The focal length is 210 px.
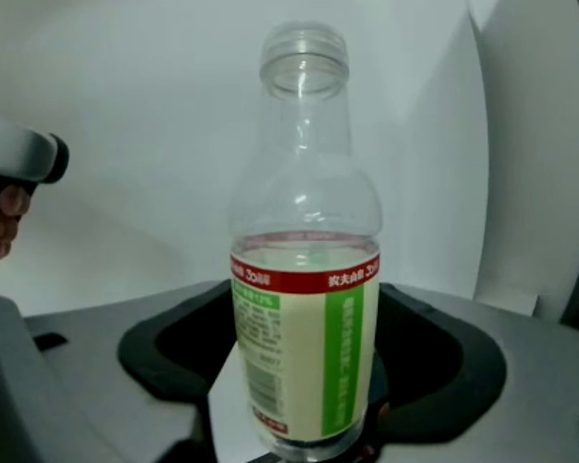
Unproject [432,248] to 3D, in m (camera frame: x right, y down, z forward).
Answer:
(0.252, 0.040, 0.342)

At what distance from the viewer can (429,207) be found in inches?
12.68

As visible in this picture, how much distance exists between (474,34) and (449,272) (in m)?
0.385

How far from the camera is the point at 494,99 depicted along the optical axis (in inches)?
8.28

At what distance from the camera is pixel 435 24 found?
18.5 centimetres

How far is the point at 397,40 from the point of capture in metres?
0.246

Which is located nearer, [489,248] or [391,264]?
[489,248]

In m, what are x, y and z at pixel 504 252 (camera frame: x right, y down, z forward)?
(0.375, 0.060, 0.285)

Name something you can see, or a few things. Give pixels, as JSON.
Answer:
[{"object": "upright bottle", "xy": [307, 354]}]

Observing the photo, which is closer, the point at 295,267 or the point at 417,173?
the point at 295,267

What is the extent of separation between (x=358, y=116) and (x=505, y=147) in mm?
254

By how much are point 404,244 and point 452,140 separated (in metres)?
0.211

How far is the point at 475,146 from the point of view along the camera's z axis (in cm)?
22.6

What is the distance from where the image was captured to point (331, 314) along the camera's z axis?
6.7 centimetres

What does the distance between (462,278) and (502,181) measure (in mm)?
178

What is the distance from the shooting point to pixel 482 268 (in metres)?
0.288

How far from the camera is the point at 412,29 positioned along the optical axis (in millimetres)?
215
